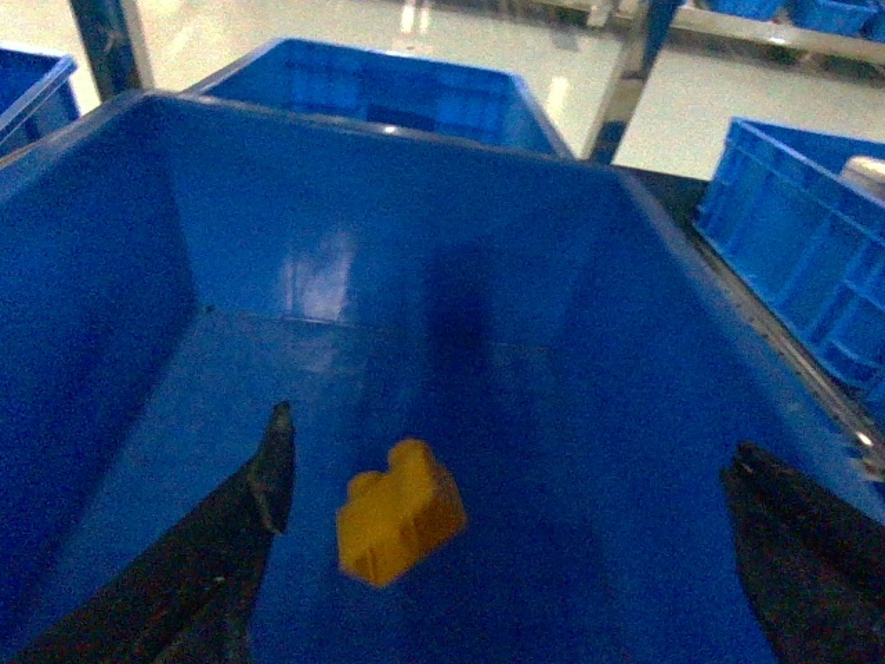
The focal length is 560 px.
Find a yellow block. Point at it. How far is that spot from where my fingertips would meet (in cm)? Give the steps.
Where the fingertips would meet: pixel (502, 468), depth ≈ 10.0 cm
Yellow block: pixel (401, 512), depth ≈ 27.2 cm
Ahead = object depth - fingertip depth = 27.2 - 10.0 = 17.2 cm
Right of the fingertips ≈ -3.4 cm
Down from the fingertips ≈ 6.1 cm
Total distance = √(ahead² + right² + down²) = √(17.2² + (-3.4)² + 6.1²) = 18.6 cm
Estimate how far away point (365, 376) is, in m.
0.433
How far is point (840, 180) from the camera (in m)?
0.588
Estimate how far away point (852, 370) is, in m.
0.557
